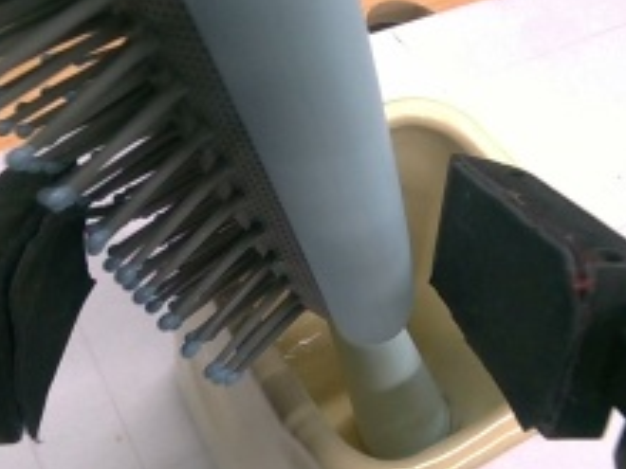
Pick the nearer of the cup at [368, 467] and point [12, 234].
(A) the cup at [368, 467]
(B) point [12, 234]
(B)
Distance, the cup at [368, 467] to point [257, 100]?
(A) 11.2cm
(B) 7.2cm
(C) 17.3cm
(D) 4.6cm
(B)
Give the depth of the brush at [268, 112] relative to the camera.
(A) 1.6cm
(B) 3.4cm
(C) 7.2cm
(C)
